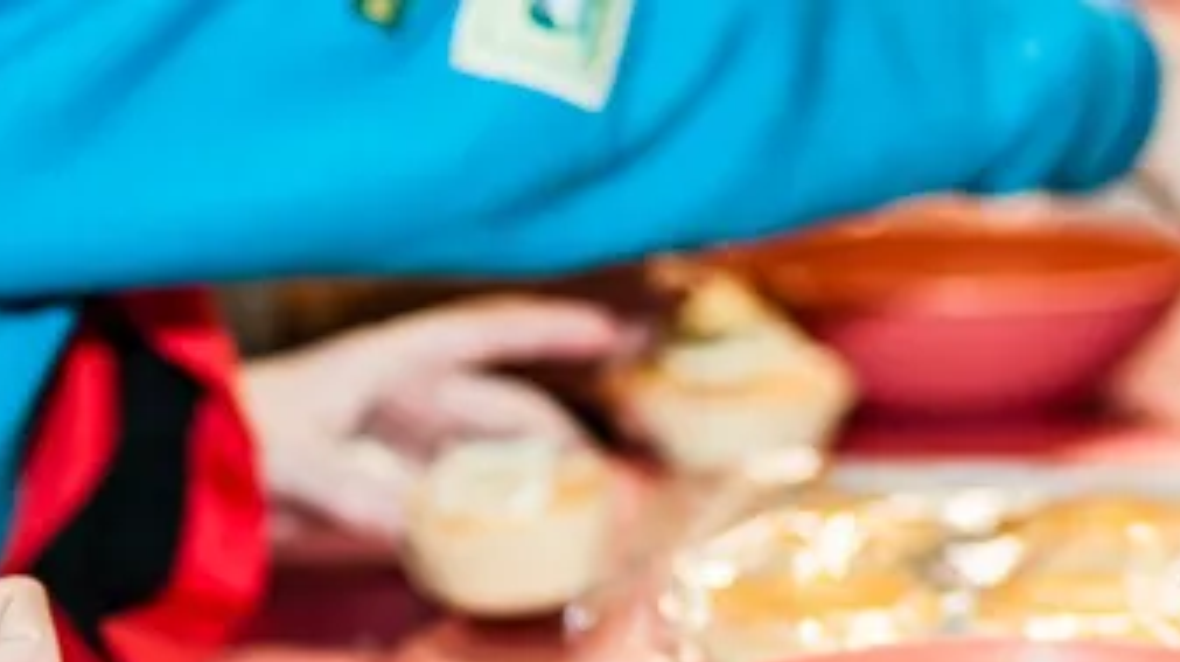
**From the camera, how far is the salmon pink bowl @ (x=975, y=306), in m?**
1.743 m

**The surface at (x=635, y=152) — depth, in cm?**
149.9 cm

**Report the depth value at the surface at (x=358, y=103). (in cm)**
142.3 cm

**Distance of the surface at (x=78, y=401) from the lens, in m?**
1.537 m

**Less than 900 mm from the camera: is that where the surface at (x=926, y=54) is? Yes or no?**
no

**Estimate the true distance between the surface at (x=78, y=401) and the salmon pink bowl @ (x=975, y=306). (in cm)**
38.9 cm

